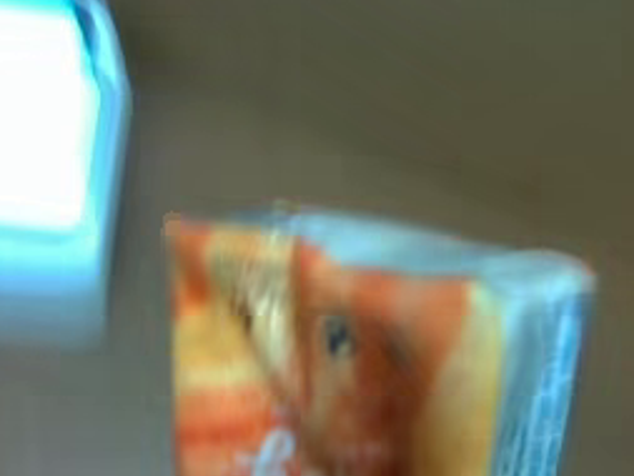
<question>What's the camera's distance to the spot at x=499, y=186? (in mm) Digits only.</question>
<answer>472</answer>
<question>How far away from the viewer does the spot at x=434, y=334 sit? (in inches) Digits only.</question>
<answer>3.4</answer>
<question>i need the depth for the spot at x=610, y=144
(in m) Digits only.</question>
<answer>0.478</answer>
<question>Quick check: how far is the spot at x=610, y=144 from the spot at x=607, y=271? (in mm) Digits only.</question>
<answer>78</answer>
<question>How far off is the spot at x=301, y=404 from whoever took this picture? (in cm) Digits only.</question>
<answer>9.9</answer>
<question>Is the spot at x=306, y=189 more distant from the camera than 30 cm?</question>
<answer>Yes</answer>
